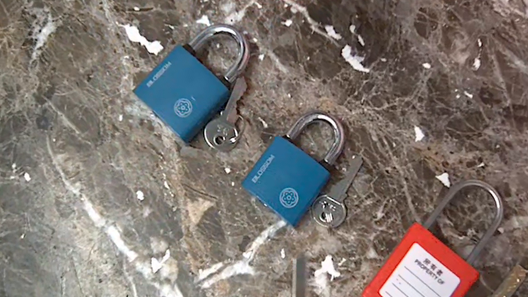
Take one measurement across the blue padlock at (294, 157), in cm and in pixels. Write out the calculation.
Actual span ~ 3.7 cm
Opposite edges: (273, 141), (326, 182)
Span in the image = sqrt((326 - 273)**2 + (182 - 141)**2) = 67 px
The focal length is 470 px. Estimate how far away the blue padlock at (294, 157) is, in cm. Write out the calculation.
Distance = focal length * actual span / span in the image = 470 * 3.7 / 67 = 26.0 cm
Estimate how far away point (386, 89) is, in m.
0.28
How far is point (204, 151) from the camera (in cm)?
27.7
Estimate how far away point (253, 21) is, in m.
0.30
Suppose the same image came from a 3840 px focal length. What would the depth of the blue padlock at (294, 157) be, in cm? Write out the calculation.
Distance = focal length * actual span / span in the image = 3840 * 3.7 / 67 = 212.1 cm
